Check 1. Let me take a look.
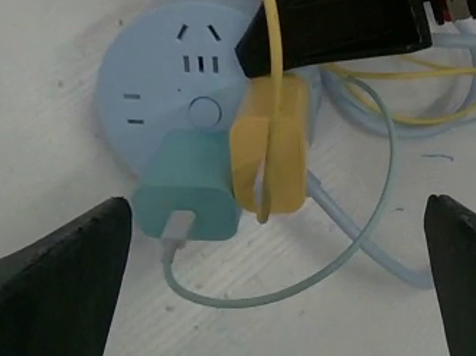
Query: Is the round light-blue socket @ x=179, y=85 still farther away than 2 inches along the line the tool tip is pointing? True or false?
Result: True.
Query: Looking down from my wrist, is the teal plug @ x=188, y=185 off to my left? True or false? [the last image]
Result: True.
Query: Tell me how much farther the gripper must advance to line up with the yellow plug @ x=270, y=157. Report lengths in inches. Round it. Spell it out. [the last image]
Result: Two inches.
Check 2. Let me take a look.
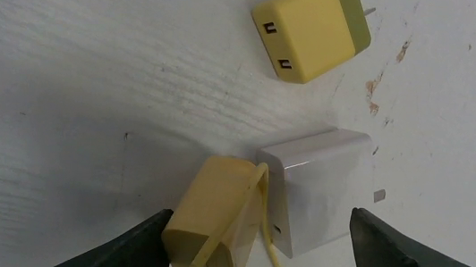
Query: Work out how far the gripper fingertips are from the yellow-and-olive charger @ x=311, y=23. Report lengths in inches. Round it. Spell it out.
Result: Three inches.
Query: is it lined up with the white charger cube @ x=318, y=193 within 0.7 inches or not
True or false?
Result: False.
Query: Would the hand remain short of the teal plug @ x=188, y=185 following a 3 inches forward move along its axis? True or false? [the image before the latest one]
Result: False.
